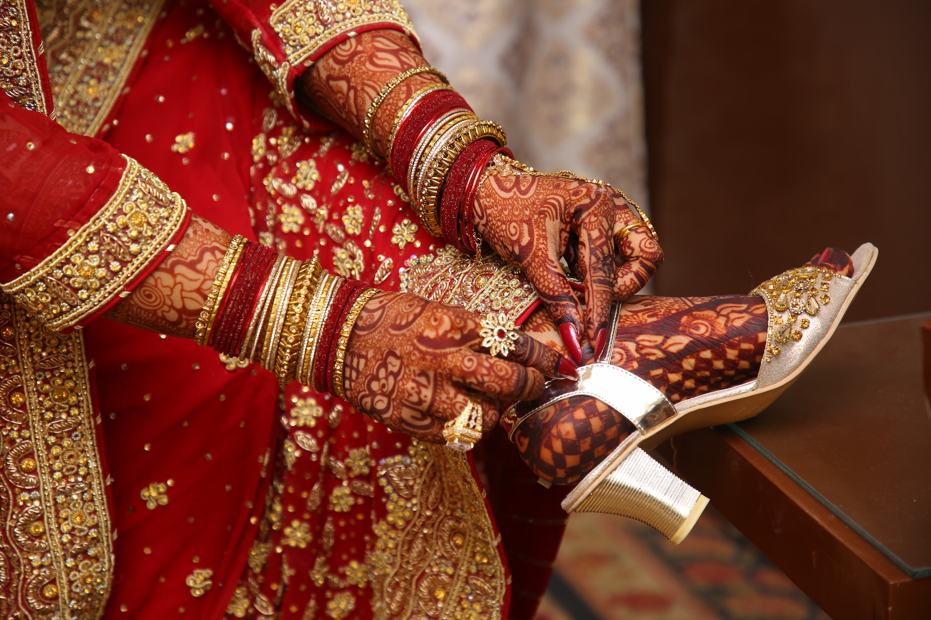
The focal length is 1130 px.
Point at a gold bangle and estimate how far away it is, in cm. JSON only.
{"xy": [295, 320], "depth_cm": 60.0}
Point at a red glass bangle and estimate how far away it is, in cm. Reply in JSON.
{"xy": [242, 297], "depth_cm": 59.9}
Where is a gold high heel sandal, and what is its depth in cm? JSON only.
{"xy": [664, 419], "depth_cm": 62.9}
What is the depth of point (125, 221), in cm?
58.3
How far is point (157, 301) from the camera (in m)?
0.595
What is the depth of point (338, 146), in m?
0.745
